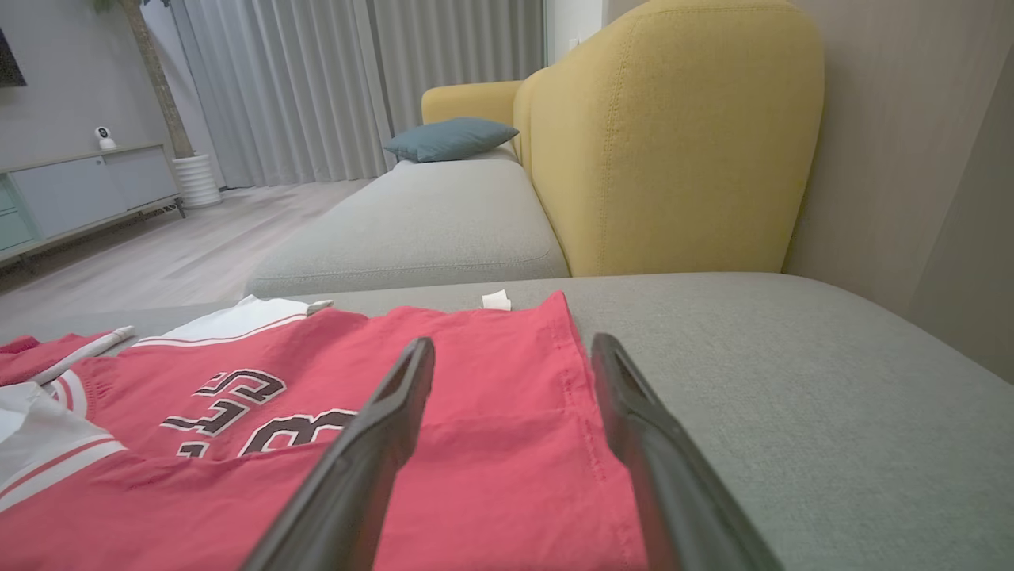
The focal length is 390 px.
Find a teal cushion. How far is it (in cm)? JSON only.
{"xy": [452, 139], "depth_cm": 160.4}
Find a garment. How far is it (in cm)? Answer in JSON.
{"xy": [512, 498], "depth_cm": 19.2}
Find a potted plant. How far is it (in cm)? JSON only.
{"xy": [192, 163], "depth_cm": 278.2}
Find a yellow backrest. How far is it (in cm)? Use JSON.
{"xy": [667, 121], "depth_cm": 47.8}
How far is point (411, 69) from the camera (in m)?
3.21
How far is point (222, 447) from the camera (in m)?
0.23
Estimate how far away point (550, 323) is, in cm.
32.1
